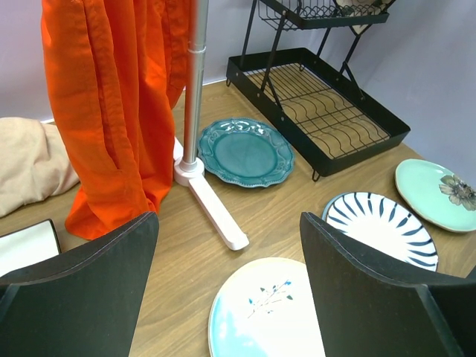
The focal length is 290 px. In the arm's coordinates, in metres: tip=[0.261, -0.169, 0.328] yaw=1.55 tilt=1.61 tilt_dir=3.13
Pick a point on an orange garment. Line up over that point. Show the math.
Orange garment: pixel (114, 52)
Where the gripper would land: (194, 355)
Offset right in the picture ≈ -0.093 m
Offset up in the picture ≈ 0.132 m
Picture right, in the arm's axes = (cos(yaw), sin(yaw)) = (cos(1.55), sin(1.55)) = (0.021, 1.000)
Picture up, in the arm's axes = (-sin(yaw), cos(yaw)) = (-1.000, 0.021)
Move = offset right * picture right + offset up * picture up = -0.093 * (0.021, 1.000) + 0.132 * (-1.000, 0.021) = (-0.134, -0.090) m
New position = tip + move = (0.261, -0.169) + (-0.134, -0.090) = (0.127, -0.259) m
Distance to move = sqrt((-0.134)^2 + (-0.090)^2) = 0.161 m
Lined up to begin with (within 0.02 m)? 0.161 >= 0.02, so no
